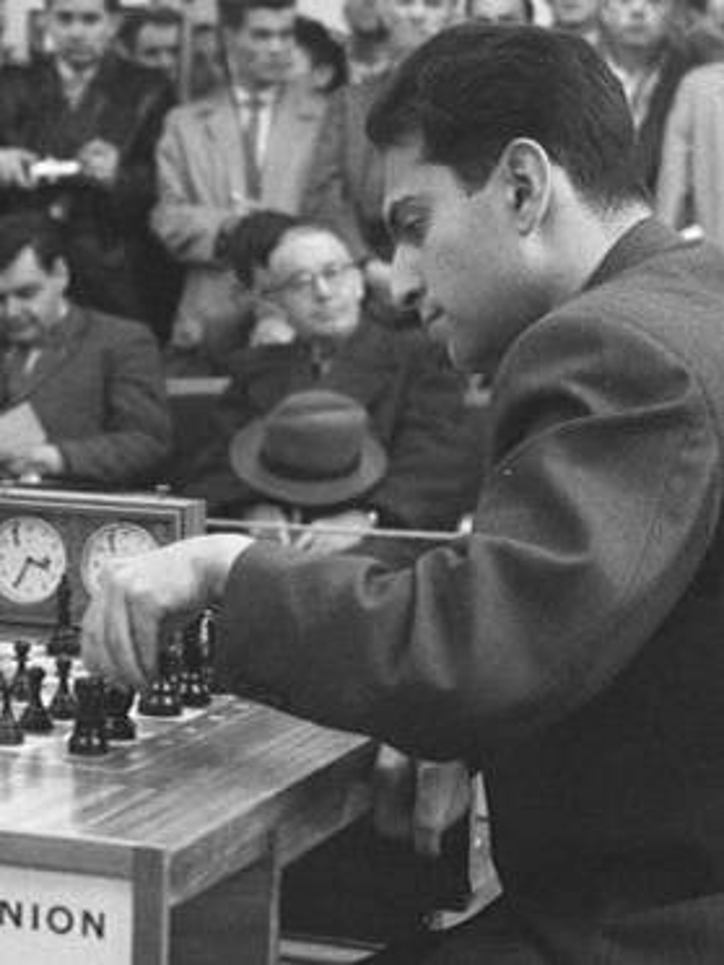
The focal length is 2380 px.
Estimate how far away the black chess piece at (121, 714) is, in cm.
246.9
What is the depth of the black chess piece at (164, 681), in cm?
261.5
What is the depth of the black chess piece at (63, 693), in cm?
256.6
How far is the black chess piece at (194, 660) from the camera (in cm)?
269.9
